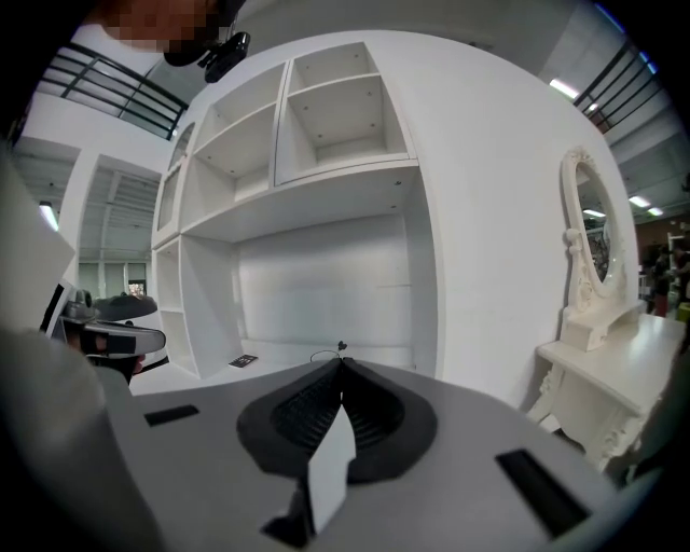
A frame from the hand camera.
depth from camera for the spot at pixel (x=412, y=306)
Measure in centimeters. Close to 47.8 cm.
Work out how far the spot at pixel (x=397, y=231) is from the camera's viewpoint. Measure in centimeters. Approximately 48.9 cm.
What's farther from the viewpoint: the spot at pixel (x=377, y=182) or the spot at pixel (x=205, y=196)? That's the spot at pixel (x=205, y=196).
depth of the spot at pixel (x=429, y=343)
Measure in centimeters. It's 29.5 cm away.
